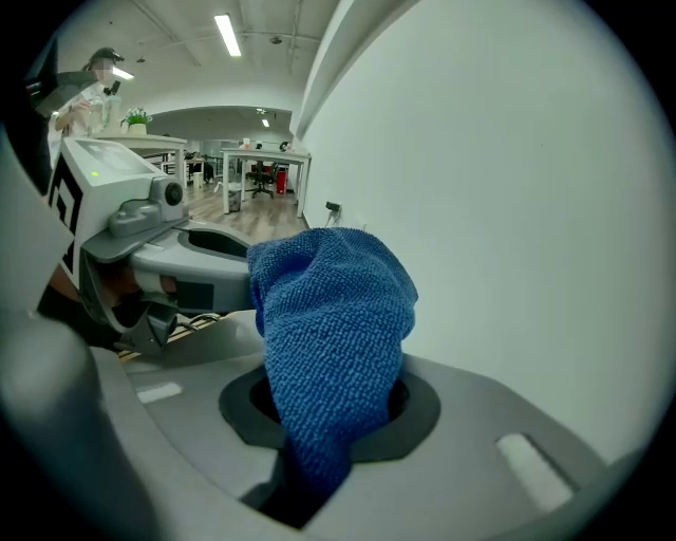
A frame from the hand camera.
Q1. Which is at less depth: the point at [395, 123] or the point at [230, 206]? Tell me briefly.
A1. the point at [395, 123]

Q2. Give me the range from the camera to the point at [414, 222]. (in centimeters) Tell me briefly.
A2. Maybe 32.8 cm.

Q3. Find the distance between the point at [310, 182] and the camera. (in centimeters) Tell me briefly.
A3. 165.3 cm.

Q4. Depth to the point at [315, 155], please. (in centimeters) Tell me briefly.
A4. 146.1 cm, roughly.

Q5. Calculate the distance from the point at [208, 263] to the point at [417, 149]. (in centimeters) Tell me briefly.
A5. 43.9 cm

Q6. Answer this for the image: the point at [417, 149] closer to the camera than the point at [208, 263]?
A6. no

Q7. What is the distance between the point at [395, 123] and the point at [414, 222], measured point to point in centimeters? Tell me briefly.
A7. The distance is about 32.3 cm.

Q8. Report the point-to-point distance between the point at [315, 155] and the point at [310, 182]. (in centimeters) Tell me briefly.
A8. My estimate is 29.4 cm.

